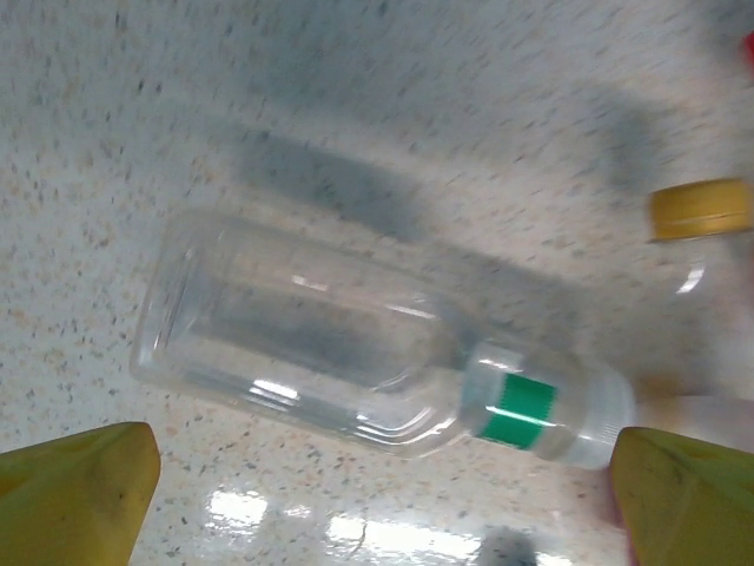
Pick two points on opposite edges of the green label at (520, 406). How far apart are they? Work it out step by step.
Actual size ~ 2.3 cm
Edge pixels: (510, 443), (528, 378)
Apparent size = sqrt((528 - 510)**2 + (443 - 378)**2) = 67 px
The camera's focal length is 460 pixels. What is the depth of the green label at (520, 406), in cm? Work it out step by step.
Distance from the camera = focal length * actual size / apparent size = 460 * 2.3 / 67 = 15.8 cm
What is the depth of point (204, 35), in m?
0.18
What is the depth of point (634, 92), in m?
0.19
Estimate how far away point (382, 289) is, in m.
0.19
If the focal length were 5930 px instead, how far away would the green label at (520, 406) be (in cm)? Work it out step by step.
Distance from the camera = focal length * actual size / apparent size = 5930 * 2.3 / 67 = 203.6 cm
